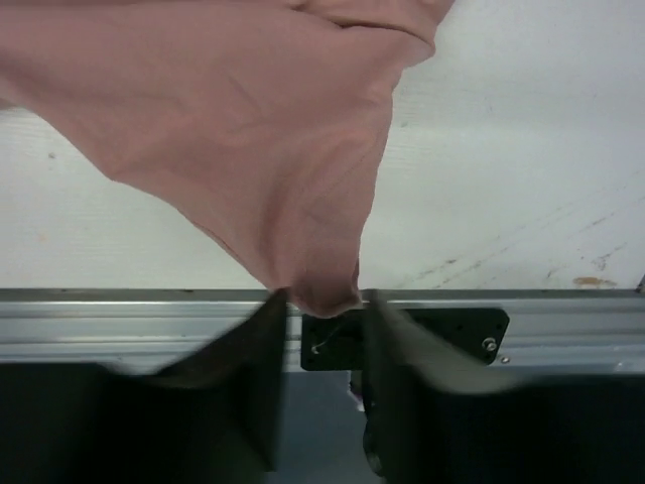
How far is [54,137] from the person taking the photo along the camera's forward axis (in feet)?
0.875

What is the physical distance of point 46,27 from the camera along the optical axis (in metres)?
0.219

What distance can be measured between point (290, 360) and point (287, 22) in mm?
292

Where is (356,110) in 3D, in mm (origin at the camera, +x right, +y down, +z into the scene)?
(16, -86, 247)

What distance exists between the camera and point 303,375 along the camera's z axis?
0.407 metres

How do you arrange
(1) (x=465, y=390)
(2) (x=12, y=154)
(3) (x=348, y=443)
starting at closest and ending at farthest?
(1) (x=465, y=390) < (2) (x=12, y=154) < (3) (x=348, y=443)

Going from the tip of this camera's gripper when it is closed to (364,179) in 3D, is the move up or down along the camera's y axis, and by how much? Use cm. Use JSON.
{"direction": "up", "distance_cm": 6.3}

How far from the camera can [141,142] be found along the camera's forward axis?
250 millimetres

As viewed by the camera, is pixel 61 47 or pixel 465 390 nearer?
pixel 465 390

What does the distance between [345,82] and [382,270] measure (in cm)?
16.7

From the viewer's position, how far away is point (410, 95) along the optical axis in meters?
0.274

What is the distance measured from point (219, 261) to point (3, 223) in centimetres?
16.0

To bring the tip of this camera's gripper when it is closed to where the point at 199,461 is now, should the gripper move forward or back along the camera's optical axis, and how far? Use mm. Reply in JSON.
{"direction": "back", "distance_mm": 90}

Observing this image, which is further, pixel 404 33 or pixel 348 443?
pixel 348 443

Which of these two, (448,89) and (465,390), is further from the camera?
(448,89)

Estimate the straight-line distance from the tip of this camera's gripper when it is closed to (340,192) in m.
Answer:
0.124

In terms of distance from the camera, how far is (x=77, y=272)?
0.322m

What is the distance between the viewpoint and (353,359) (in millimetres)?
389

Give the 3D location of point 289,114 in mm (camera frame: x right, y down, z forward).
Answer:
(-26, -84, 249)

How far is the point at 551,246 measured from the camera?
13.93 inches

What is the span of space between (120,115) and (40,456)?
0.259 metres

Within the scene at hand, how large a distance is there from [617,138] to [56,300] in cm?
47.5

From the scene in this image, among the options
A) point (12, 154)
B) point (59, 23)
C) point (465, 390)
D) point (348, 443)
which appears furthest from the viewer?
point (348, 443)

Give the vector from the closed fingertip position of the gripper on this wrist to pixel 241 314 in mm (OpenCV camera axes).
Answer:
(-79, 41, 208)

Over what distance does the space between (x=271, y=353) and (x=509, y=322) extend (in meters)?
0.347

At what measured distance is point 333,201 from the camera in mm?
260

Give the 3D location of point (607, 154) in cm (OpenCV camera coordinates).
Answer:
(22.0, -7.4, 31.1)
